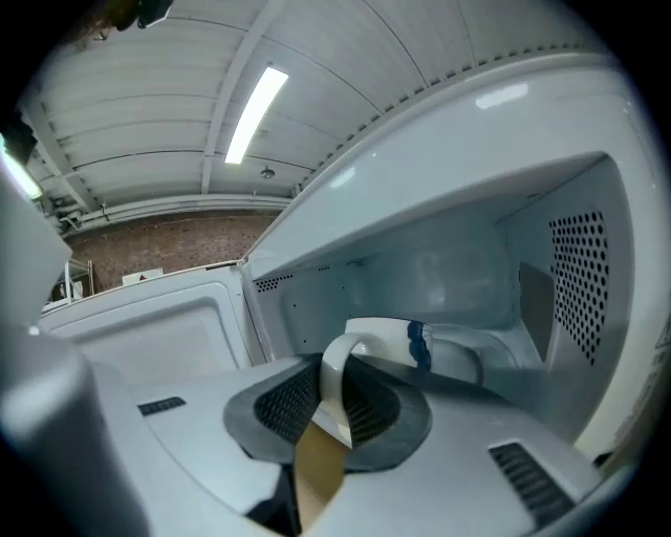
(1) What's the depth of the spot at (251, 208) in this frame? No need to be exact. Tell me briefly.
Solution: Depth: 271 centimetres.
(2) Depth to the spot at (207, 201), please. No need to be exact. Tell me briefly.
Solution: I'd estimate 200 centimetres.
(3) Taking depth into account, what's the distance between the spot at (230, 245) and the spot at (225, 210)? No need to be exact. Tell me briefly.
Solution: It's about 70 centimetres.
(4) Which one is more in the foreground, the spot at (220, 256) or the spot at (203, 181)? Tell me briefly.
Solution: The spot at (203, 181) is closest.
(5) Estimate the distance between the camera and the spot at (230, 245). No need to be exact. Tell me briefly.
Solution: 248 centimetres, roughly.
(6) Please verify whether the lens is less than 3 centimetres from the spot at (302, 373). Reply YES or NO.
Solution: NO
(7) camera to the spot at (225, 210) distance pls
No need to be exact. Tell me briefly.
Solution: About 247 centimetres from the camera.
